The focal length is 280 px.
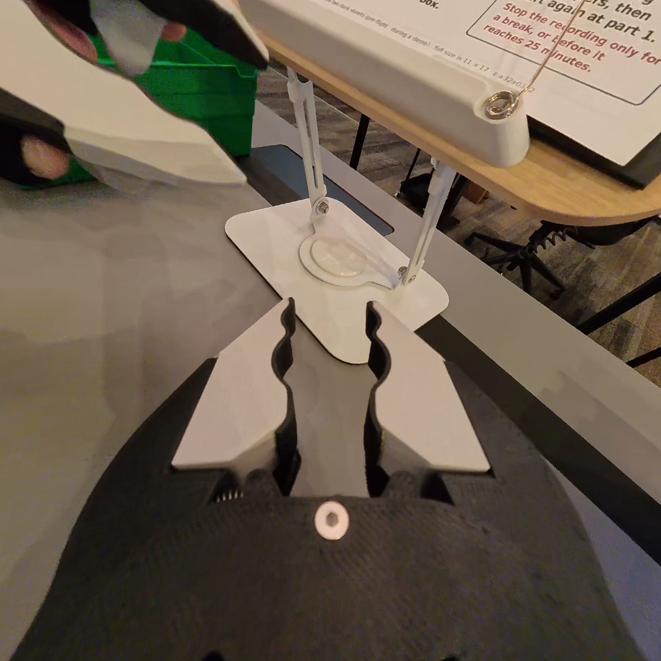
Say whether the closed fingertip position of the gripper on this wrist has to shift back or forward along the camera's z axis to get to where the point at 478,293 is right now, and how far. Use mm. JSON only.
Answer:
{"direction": "forward", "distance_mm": 175}

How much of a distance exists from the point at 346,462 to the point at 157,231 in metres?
0.28

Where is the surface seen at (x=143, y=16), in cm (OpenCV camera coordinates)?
(-7.6, -12.8, 11.3)

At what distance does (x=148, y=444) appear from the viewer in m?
0.07

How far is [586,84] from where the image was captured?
0.368ft

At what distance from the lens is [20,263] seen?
0.23 metres

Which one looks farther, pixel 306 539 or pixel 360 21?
pixel 360 21

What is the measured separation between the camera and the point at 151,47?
0.407 feet

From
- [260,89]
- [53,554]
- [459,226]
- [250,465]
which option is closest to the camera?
[250,465]

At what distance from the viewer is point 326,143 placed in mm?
2448

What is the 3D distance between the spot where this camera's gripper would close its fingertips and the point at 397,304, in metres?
0.15

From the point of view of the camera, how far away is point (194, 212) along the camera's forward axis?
1.020ft

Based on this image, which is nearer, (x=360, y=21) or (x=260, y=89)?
(x=360, y=21)

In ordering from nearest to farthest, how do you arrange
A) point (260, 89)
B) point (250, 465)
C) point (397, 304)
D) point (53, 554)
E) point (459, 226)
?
point (250, 465) < point (53, 554) < point (397, 304) < point (459, 226) < point (260, 89)

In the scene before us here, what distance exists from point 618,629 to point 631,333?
2.46 metres

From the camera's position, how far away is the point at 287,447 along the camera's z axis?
0.07 meters

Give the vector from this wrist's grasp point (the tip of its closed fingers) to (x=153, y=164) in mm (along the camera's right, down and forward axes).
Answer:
(-63, -44, -56)

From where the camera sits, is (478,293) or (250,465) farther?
(478,293)

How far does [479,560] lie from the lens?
0.04 meters

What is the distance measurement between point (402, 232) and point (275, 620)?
15.34 inches

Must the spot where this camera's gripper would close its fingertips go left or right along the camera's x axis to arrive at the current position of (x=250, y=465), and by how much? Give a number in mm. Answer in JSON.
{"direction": "left", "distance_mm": 19}

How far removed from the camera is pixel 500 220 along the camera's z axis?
2246 millimetres

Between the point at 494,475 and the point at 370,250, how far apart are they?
0.29m

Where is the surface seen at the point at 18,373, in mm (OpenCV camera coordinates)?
(-204, 28, 181)

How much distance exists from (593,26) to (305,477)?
262 mm

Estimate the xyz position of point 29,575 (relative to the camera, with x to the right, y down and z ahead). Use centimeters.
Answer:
(-14.3, 11.6, 13.2)
